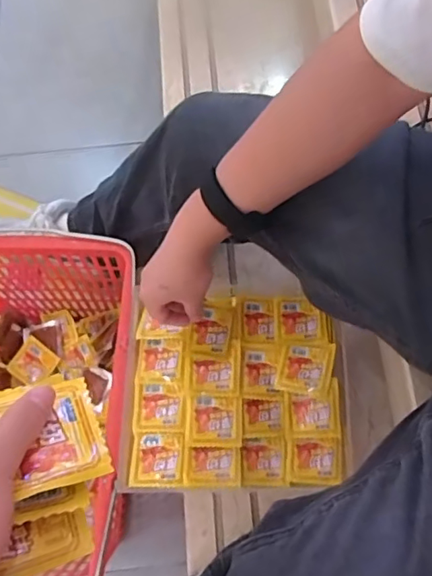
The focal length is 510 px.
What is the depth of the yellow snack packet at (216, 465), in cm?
60.6
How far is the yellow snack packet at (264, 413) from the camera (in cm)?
63.9
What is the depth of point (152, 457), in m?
0.61
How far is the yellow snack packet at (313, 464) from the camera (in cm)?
62.1
